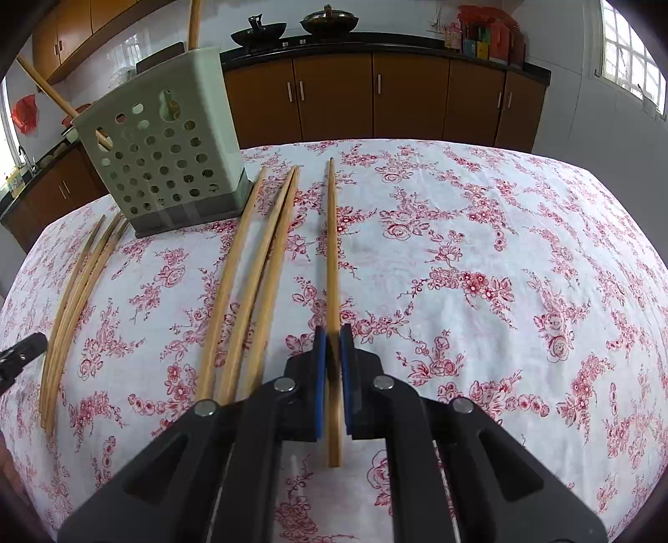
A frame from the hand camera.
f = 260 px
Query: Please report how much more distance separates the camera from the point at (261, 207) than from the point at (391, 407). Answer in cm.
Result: 14.6
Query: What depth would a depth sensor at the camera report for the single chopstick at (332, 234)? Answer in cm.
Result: 17.6
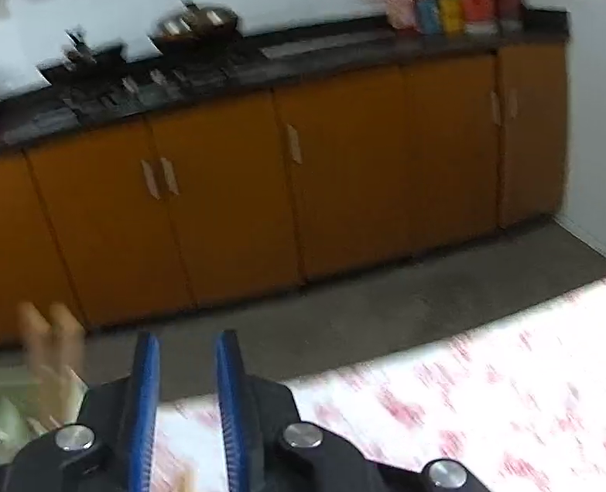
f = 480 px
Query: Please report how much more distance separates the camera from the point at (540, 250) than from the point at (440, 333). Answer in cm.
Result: 32.0
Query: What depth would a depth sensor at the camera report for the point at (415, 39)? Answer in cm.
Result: 160.3
